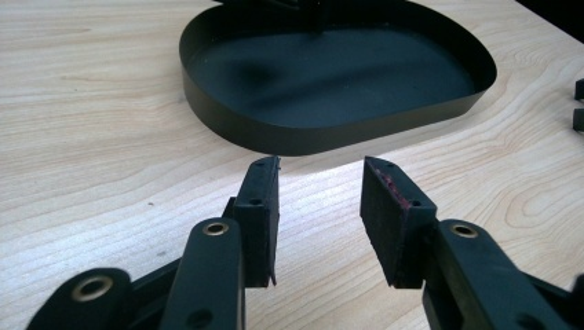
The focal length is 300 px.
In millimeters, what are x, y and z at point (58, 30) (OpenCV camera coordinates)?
(-186, -107, 236)

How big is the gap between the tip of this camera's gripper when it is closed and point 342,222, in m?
0.08

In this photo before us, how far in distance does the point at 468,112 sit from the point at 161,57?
11.04 inches

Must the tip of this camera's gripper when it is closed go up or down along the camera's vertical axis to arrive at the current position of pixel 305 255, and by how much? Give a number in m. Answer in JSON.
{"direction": "down", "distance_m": 0.044}

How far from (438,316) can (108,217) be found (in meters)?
0.16

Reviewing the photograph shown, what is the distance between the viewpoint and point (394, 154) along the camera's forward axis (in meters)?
0.23

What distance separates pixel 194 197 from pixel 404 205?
0.440 feet

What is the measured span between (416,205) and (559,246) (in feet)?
0.70

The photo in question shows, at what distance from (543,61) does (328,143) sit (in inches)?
14.40

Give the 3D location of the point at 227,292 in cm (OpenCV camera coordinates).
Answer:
(-1.1, 2.2, 5.2)

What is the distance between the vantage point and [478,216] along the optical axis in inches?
8.30

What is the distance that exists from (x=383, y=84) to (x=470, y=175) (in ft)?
0.36

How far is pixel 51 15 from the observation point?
24.5 centimetres

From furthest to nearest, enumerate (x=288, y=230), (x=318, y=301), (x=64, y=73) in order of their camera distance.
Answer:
(x=64, y=73)
(x=288, y=230)
(x=318, y=301)

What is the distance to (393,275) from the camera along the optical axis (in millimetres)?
79

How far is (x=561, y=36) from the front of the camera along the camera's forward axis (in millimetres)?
445

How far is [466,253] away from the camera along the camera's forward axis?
0.06m

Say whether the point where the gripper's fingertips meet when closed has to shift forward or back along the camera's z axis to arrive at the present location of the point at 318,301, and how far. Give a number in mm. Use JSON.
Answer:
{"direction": "forward", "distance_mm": 43}

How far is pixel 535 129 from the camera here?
0.29m

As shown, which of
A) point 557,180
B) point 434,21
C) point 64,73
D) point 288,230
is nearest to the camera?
point 288,230

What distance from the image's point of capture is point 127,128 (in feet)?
0.64

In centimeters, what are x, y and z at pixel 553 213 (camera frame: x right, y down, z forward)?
(19.9, 3.7, 22.7)

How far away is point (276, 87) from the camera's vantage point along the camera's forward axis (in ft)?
0.81

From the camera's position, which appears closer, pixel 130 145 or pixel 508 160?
pixel 130 145

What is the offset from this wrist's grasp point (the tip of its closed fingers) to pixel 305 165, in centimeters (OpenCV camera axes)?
(-0.1, -0.7, 9.3)

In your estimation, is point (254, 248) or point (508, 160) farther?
point (508, 160)
